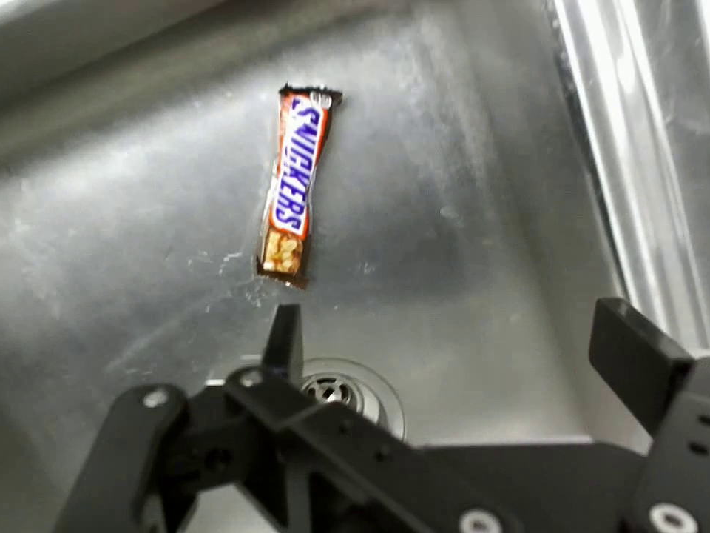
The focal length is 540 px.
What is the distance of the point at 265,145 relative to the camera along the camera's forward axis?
0.333m

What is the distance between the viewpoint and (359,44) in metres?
0.318

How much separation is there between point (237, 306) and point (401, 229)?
0.122 meters

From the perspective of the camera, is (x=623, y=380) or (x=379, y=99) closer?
(x=623, y=380)

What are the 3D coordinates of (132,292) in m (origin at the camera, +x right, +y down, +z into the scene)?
(-0.148, 0.017, 0.355)

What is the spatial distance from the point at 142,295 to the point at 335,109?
175 millimetres

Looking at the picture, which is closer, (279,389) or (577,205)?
(279,389)

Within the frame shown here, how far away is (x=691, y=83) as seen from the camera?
211 millimetres

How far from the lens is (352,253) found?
1.171ft

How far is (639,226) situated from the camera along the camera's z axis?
229 mm

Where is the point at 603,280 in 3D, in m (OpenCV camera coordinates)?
(0.116, 0.006, 0.254)

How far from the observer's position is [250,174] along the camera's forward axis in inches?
13.29

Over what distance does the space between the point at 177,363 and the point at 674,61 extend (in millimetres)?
329

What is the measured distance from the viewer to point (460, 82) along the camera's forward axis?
0.322 metres

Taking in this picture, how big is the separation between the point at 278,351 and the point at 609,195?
0.545 feet

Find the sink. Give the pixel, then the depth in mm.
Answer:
(702,171), 221 mm

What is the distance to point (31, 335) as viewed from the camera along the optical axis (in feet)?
1.173

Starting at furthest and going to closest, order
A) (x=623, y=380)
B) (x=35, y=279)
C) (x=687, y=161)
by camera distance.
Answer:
(x=35, y=279)
(x=687, y=161)
(x=623, y=380)
